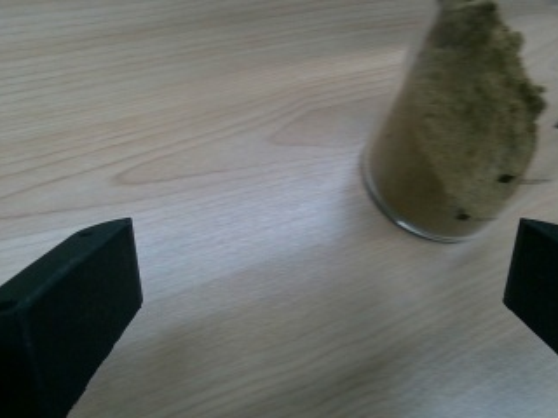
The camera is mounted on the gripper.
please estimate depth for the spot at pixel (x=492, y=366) Around 14.8 centimeters.
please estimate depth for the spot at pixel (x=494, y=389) Around 14.4 centimeters.
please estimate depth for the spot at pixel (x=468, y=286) Around 16.5 centimeters.
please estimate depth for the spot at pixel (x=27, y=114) Around 18.3 centimeters.
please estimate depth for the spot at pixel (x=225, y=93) Around 20.8 centimeters.
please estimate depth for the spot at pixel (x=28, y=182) Around 16.4 centimeters.
